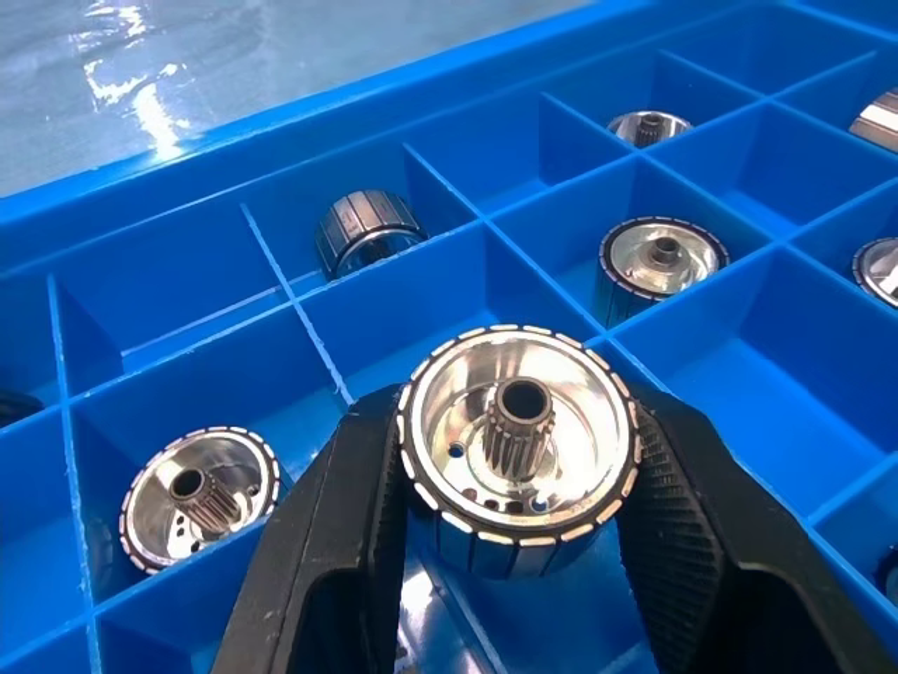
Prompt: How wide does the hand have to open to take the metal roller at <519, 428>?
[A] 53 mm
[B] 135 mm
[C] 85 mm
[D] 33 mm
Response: D

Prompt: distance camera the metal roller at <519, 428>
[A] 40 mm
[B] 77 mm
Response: B

